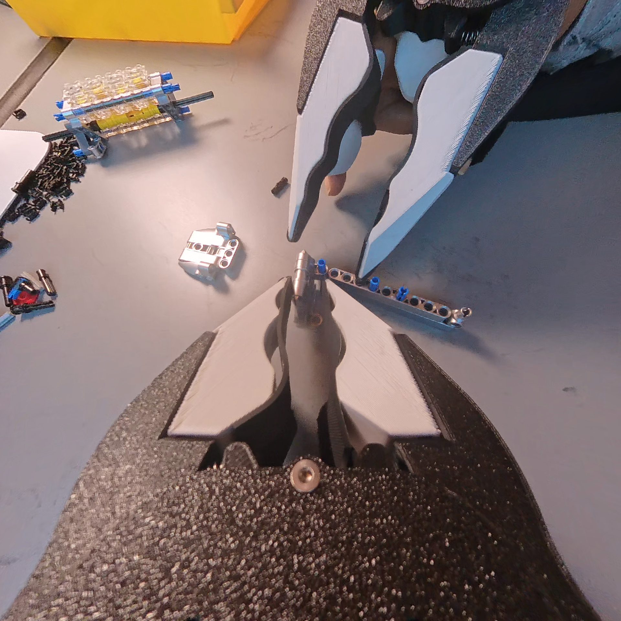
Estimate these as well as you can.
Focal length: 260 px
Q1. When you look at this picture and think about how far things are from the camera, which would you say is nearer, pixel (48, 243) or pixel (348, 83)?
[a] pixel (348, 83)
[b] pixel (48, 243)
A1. [a]

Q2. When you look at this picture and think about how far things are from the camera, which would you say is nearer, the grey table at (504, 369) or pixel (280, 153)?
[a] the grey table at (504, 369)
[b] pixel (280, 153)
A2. [a]

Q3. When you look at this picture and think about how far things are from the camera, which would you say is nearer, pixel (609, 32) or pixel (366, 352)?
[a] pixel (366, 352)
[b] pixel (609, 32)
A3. [a]

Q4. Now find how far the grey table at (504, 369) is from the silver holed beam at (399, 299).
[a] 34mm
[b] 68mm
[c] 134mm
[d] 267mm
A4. [b]

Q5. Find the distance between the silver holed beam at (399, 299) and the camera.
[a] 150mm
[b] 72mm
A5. [a]

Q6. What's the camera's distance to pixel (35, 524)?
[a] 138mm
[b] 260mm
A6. [a]

